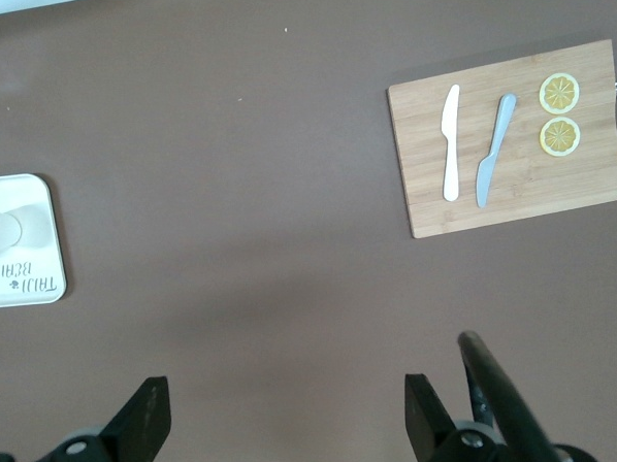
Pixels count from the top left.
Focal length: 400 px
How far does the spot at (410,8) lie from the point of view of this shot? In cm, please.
Roughly 59.9 cm.
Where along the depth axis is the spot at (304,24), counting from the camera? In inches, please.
Roughly 24.0 in.
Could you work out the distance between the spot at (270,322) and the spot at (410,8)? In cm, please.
Roughly 53.9 cm.
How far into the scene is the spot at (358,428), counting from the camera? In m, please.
Roughly 0.685 m.
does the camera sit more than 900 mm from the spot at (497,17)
No.
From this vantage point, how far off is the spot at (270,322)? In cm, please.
Roughly 67.2 cm.
